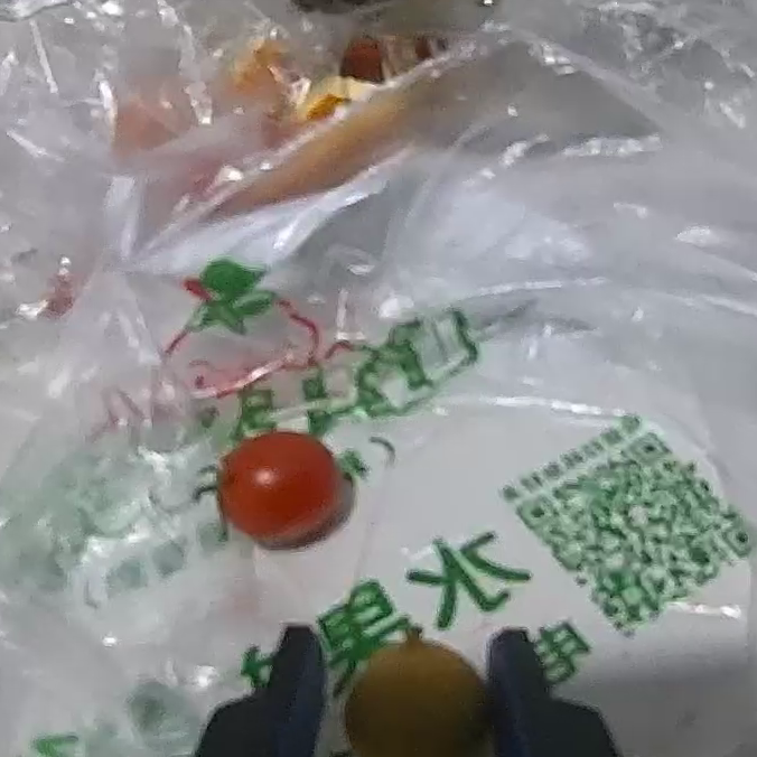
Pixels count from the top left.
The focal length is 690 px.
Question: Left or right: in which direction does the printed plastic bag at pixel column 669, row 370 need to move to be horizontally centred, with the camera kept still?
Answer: left

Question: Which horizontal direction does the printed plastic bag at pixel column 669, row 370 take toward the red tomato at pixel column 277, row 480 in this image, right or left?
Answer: left

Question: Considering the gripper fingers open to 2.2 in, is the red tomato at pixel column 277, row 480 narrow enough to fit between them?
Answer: Yes

